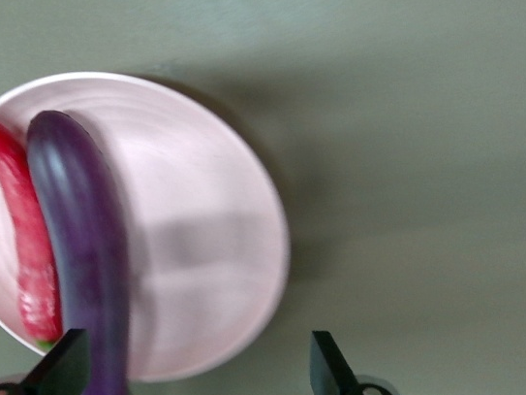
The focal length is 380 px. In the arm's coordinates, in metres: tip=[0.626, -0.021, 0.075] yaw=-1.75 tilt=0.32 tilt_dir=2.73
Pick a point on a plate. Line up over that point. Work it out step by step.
Plate: at (207, 230)
Spot straight below the gripper: (216, 251)
Error right in the picture ≈ -0.004 m
Error up in the picture ≈ 0.013 m
Picture right, in the arm's axes = (cos(yaw), sin(yaw)) = (cos(-1.75), sin(-1.75)) = (-0.178, -0.984)
Picture up, in the arm's axes = (-sin(yaw), cos(yaw)) = (0.984, -0.178)
Move = error right × picture right + error up × picture up = -0.004 × (-0.178, -0.984) + 0.013 × (0.984, -0.178) = (0.014, 0.002) m
Goal = tip + move = (0.626, -0.021) + (0.014, 0.002) = (0.640, -0.019) m
Distance to move = √(0.014² + 0.002²) = 0.014 m
Lined up before moving (within 0.02 m)? 0.014 < 0.02, so yes
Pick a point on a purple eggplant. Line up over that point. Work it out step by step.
Purple eggplant: at (74, 184)
Spot straight below the gripper: (216, 251)
Error right in the picture ≈ -0.064 m
Error up in the picture ≈ 0.057 m
Picture right, in the arm's axes = (cos(yaw), sin(yaw)) = (cos(-1.75), sin(-1.75)) = (-0.178, -0.984)
Picture up, in the arm's axes = (-sin(yaw), cos(yaw)) = (0.984, -0.178)
Move = error right × picture right + error up × picture up = -0.064 × (-0.178, -0.984) + 0.057 × (0.984, -0.178) = (0.067, 0.053) m
Goal = tip + move = (0.626, -0.021) + (0.067, 0.053) = (0.693, 0.032) m
Distance to move = √(0.067² + 0.053²) = 0.085 m
Lined up before moving (within 0.02 m)? 0.085 ≥ 0.02, so no
